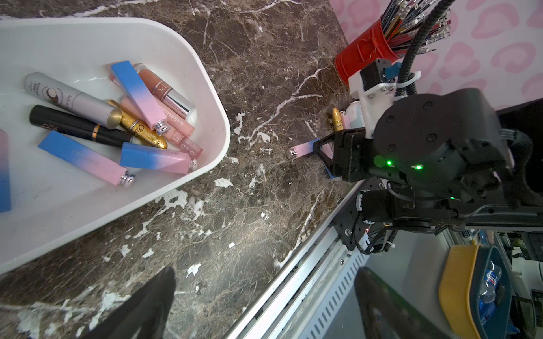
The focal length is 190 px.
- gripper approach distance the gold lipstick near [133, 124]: 15.3 centimeters
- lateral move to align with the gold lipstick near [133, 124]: left: 15.0 centimeters
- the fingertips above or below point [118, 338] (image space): above
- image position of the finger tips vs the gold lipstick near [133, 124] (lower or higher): lower
